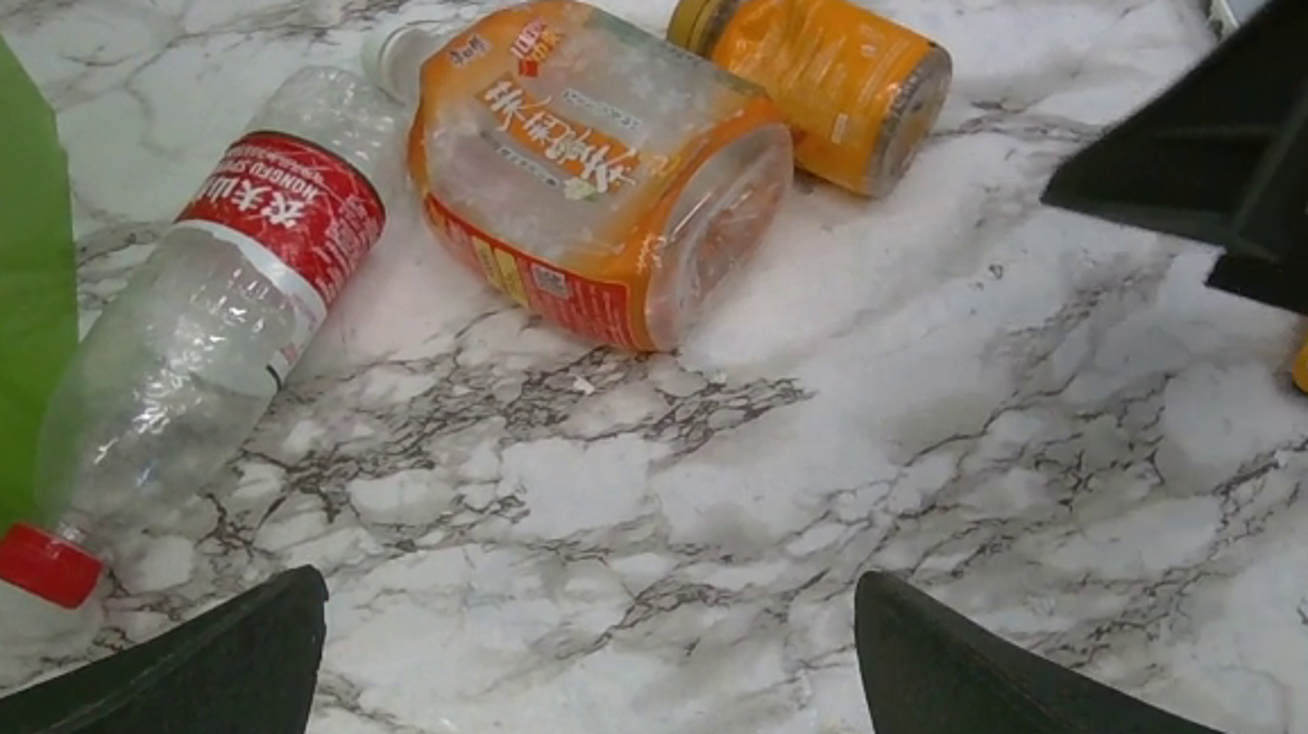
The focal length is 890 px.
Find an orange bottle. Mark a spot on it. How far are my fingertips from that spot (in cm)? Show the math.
Where the fingertips would meet: pixel (588, 592), depth ≈ 14.9 cm
Orange bottle: pixel (860, 84), depth ≈ 34.5 cm
Forward = object depth − fingertip depth = 34.5 − 14.9 = 19.6 cm
Right of the fingertips ≈ 9.7 cm
Down from the fingertips ≈ -17.3 cm
Total distance = √(forward² + right² + down²) = √(19.6² + 9.7² + (-17.3)²) = 27.9 cm
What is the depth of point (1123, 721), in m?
0.084
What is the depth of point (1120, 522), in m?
0.340
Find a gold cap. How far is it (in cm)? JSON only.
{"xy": [694, 28], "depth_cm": 38.3}
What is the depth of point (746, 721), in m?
0.312
